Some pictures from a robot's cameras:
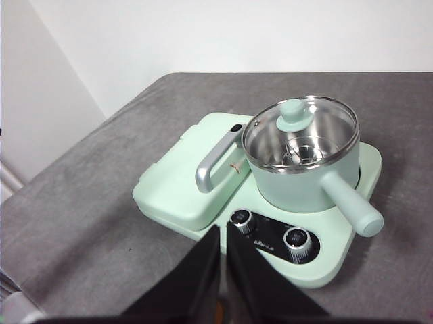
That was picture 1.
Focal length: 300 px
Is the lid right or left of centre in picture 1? Right.
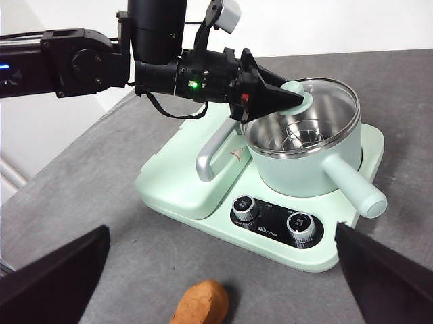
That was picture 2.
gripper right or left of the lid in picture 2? Left.
